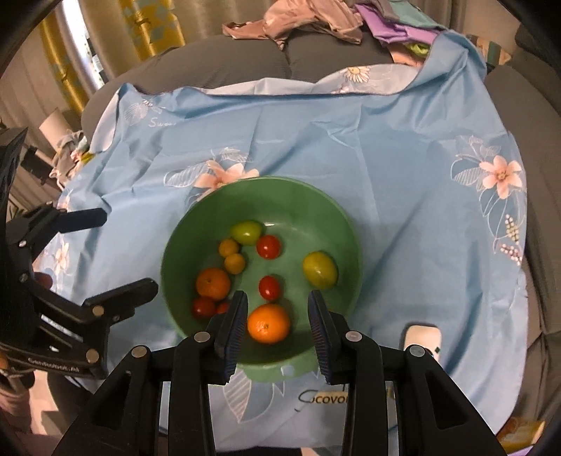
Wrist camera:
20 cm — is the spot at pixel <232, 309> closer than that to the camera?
Yes.
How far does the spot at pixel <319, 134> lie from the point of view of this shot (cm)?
36.9 cm or so.
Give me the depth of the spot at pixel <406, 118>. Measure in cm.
It's roughly 38.1 cm from the lens.
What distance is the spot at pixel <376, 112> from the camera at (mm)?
378 mm, roughly.
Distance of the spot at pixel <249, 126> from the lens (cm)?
I'd estimate 41.9 cm.
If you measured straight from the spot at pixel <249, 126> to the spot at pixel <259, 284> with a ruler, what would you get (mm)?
Estimated: 343 mm.
